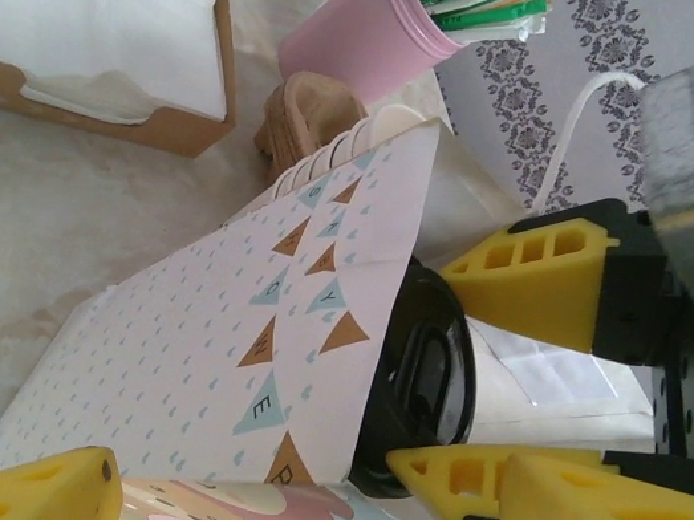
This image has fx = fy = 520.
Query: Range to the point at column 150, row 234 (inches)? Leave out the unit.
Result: 14.8
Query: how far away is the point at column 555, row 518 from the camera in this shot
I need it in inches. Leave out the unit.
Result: 3.0
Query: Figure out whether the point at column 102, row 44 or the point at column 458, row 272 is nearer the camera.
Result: point at column 458, row 272
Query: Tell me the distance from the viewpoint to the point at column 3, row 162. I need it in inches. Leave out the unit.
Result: 12.3
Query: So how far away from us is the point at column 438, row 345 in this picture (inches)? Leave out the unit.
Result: 7.3
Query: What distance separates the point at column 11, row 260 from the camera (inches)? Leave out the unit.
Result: 11.9
